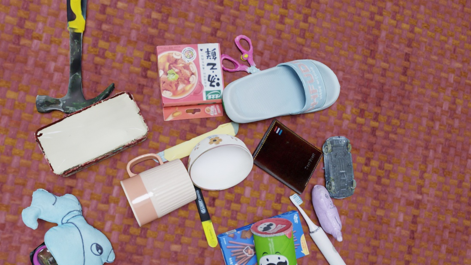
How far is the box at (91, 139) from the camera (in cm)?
65.3
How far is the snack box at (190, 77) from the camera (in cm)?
70.6
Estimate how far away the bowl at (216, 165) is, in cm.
69.0
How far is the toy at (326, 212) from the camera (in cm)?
73.3
